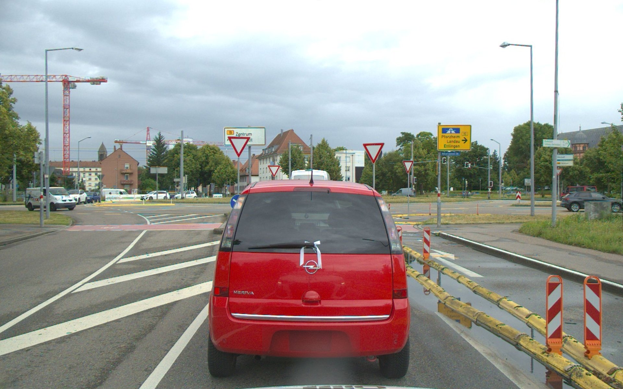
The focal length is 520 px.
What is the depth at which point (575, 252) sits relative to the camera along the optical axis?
501 inches

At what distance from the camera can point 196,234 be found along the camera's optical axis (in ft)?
62.9

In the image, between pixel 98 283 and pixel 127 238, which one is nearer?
pixel 98 283

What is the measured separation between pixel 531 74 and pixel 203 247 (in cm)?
2370

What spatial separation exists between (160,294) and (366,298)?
4881mm

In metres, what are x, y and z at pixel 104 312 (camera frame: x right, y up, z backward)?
(-2.73, -1.49, -6.74)

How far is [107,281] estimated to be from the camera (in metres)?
9.18

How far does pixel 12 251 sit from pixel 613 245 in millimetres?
16180

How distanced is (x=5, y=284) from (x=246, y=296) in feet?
24.0

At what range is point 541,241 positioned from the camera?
598 inches

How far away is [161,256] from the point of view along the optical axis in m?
12.7

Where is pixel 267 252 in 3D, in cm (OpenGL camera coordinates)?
(-37, -43, -387)

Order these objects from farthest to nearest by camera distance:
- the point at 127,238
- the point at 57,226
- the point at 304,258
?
the point at 57,226 > the point at 127,238 > the point at 304,258

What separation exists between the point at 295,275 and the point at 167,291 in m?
4.83

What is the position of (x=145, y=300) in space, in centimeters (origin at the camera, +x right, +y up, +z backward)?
(-236, -144, -722)

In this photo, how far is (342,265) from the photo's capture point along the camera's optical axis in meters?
3.88

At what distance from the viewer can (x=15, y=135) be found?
33.3 m

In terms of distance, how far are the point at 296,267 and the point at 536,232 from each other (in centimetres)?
1557

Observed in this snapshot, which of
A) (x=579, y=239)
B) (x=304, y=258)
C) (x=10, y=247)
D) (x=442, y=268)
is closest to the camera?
(x=304, y=258)

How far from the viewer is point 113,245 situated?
16028 millimetres

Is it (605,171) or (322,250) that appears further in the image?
(605,171)

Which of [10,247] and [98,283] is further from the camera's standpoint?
[10,247]

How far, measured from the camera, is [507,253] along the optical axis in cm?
1321
